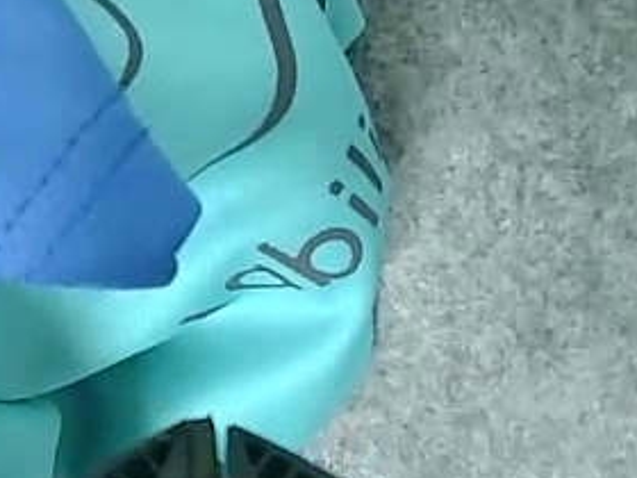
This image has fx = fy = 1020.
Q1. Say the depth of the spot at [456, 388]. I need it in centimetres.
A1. Around 23.9 cm

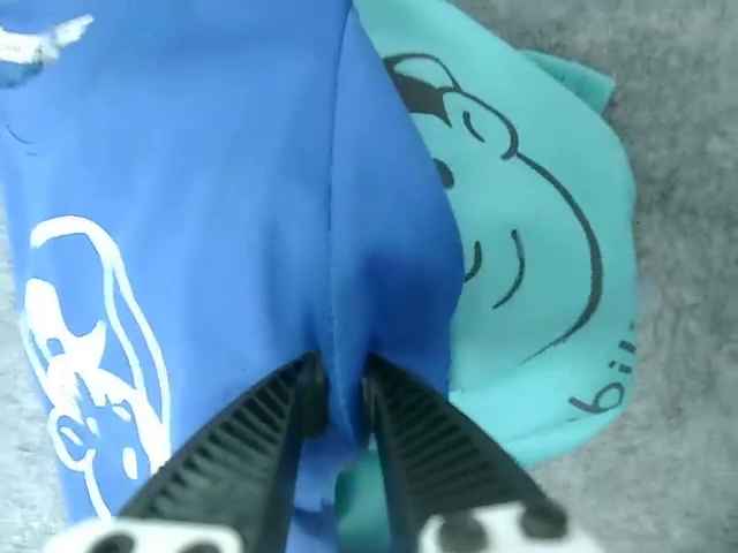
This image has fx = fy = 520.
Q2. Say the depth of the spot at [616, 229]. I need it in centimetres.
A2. Around 14.9 cm

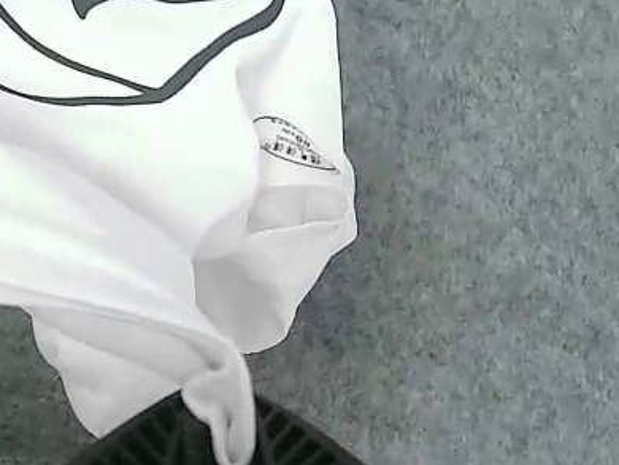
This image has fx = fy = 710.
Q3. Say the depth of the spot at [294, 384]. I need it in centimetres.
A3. Around 28.5 cm

